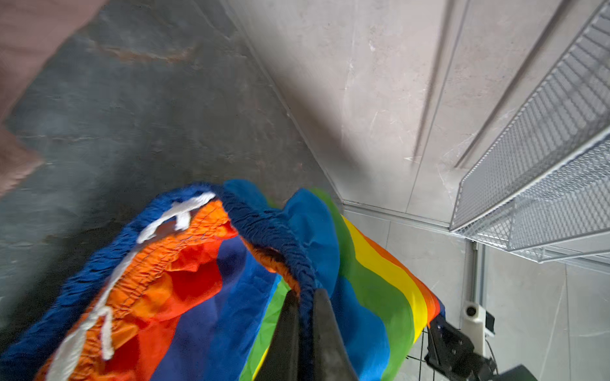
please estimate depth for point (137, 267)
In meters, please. 0.169
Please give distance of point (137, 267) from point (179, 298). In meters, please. 0.050
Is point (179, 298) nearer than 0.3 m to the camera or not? Yes
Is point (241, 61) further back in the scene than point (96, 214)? Yes
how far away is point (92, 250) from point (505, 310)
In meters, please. 0.963
